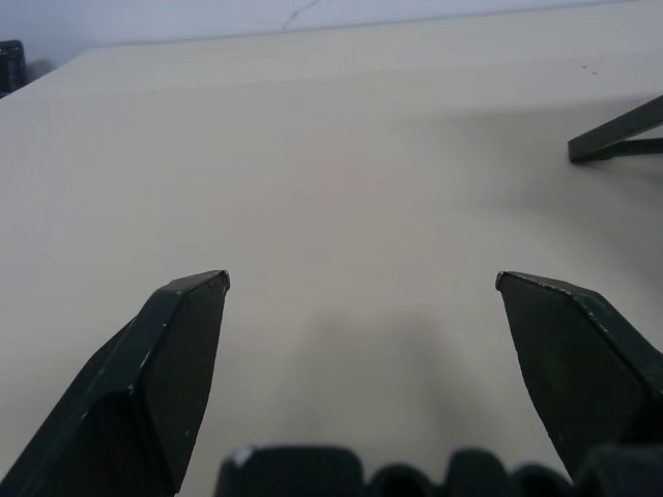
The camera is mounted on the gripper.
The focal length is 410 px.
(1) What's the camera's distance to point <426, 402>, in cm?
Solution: 11.3
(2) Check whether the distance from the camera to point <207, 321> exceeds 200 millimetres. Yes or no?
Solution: No.
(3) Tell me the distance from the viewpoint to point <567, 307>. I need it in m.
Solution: 0.074
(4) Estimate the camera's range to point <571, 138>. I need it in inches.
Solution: 9.3
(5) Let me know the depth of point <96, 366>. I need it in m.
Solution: 0.061
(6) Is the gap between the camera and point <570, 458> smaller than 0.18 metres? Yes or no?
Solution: Yes.
